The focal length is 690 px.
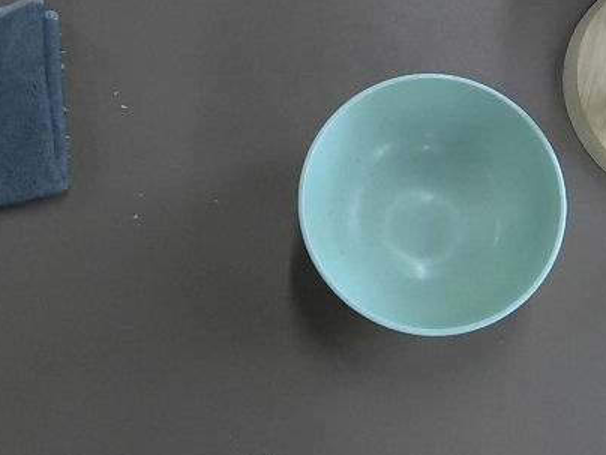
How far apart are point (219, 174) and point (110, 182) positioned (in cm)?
6.4

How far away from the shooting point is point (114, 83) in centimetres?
43.0

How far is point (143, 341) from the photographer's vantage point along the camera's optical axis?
1.311 feet

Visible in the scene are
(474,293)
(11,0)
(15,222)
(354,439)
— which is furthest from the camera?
(11,0)

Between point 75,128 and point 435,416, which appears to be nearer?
point 435,416

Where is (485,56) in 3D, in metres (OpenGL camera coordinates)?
(0.112, 0.105, -0.414)

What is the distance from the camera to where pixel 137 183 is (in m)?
0.417

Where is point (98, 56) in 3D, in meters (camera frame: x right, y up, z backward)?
(-0.124, 0.105, -0.434)

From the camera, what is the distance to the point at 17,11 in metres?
0.430

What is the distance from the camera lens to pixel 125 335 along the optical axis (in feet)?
1.316

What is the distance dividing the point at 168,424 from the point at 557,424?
0.691ft

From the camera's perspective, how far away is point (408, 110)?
0.368 meters

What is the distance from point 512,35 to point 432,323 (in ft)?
0.637

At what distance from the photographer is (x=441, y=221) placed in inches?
15.18

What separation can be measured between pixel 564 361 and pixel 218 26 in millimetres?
286

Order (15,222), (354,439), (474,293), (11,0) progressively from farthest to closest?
1. (11,0)
2. (15,222)
3. (354,439)
4. (474,293)

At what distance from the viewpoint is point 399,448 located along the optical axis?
0.378 meters

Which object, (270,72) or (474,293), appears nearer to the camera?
(474,293)

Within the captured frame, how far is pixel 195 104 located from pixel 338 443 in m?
0.212

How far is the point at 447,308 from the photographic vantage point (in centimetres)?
35.4

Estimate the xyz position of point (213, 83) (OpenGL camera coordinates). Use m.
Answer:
(-0.054, 0.088, -0.425)
